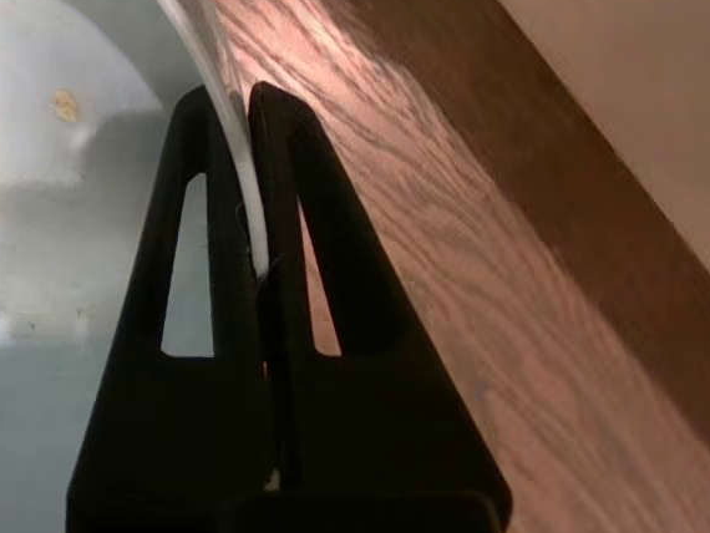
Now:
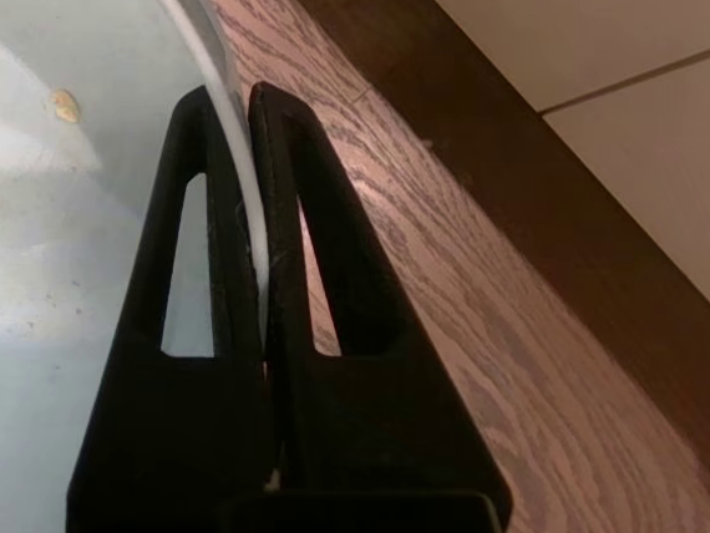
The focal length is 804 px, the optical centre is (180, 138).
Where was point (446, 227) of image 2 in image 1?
[561, 348]
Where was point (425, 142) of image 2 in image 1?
[547, 253]
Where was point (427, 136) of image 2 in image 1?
[551, 246]
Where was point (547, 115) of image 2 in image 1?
out of view
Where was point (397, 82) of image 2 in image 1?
[523, 182]
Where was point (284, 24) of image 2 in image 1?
[393, 110]
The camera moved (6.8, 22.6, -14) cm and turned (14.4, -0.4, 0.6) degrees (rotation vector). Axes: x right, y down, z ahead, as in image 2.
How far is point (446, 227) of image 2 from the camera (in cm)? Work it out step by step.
Same point in image 1: (561, 348)
Lens distortion: small
Corrected for the turn = (561, 348) rotated by (-14.4, 0.4, -0.6) degrees = (612, 581)
Shift in y = 581 - 227 = 354 px
Pixels from centre = 581 - 138 = 443 px
Depth = (focal length · move down - pixels from centre · move ahead) / shift = (804 · 22.6 - 443 · (-14)) / 354 = (18170.4 - (-6202)) / 354 = 24372.4 / 354 = 68.8 cm
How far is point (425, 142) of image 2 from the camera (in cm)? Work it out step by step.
Same point in image 1: (547, 253)
Lens distortion: small
Corrected for the turn = (547, 253) rotated by (-14.4, 0.4, -0.6) degrees = (583, 468)
Shift in y = 468 - 142 = 326 px
Pixels from centre = 468 - 138 = 330 px
Depth = (focal length · move down - pixels from centre · move ahead) / shift = (804 · 22.6 - 330 · (-14)) / 326 = (18170.4 - (-4620)) / 326 = 22790.4 / 326 = 69.9 cm
